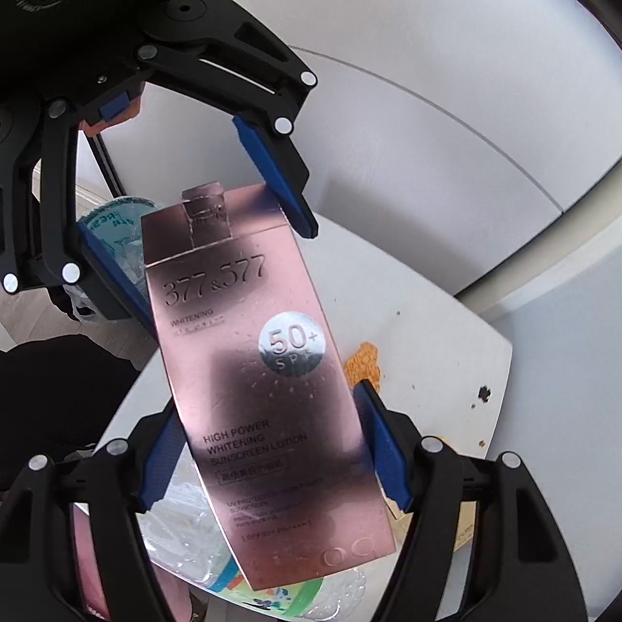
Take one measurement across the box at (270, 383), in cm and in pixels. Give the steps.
Real size ~ 6.1 cm
Opposite edges: (179, 414), (340, 361)
Size in pixels = sqrt((340 - 179)**2 + (414 - 361)**2) = 169 px
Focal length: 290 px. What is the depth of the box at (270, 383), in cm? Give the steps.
Depth = focal length * real size / size in pixels = 290 * 6.1 / 169 = 10.5 cm
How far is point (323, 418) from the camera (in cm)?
9.8
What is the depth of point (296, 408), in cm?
9.9
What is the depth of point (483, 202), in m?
0.287
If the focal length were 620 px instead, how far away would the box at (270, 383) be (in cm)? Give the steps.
Depth = focal length * real size / size in pixels = 620 * 6.1 / 169 = 22.4 cm
